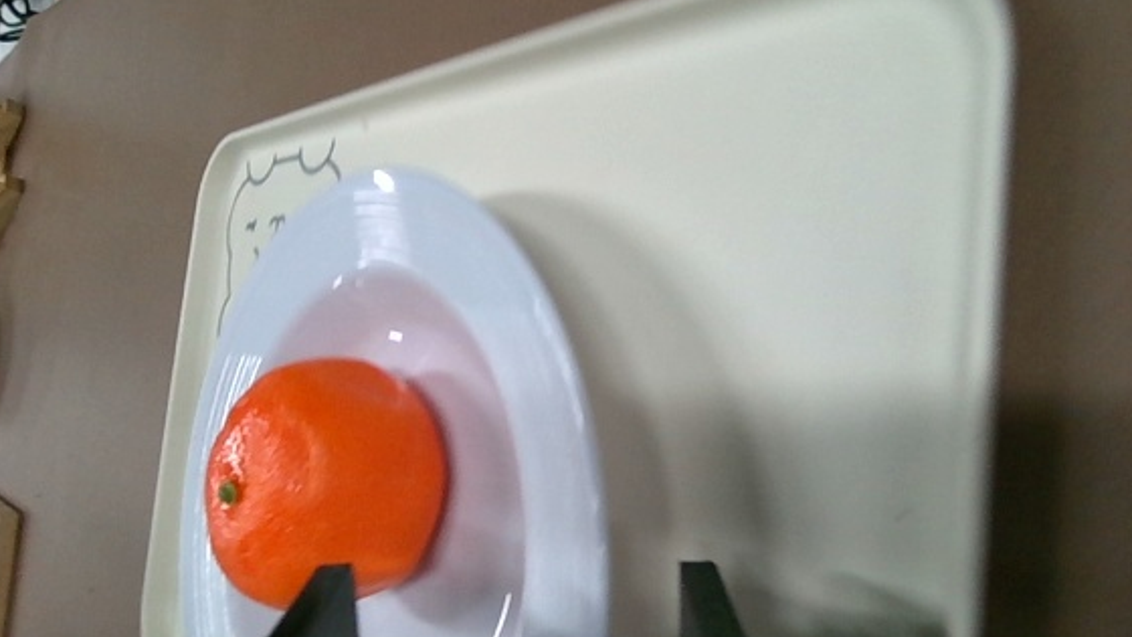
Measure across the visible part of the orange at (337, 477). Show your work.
Physical size ≈ 6.7 cm
Endpoints: (207, 498), (445, 461)
Size in the image = √((445 − 207)² + (498 − 461)²) = 241 px
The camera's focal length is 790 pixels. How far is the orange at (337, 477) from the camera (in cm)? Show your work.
Depth = focal length × physical size / size in the image = 790 × 6.7 / 241 = 22.0 cm
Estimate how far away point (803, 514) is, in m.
0.160
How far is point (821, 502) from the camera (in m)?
0.158
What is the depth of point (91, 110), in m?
0.607
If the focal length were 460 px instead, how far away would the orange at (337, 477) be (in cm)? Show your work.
Depth = focal length × physical size / size in the image = 460 × 6.7 / 241 = 12.8 cm
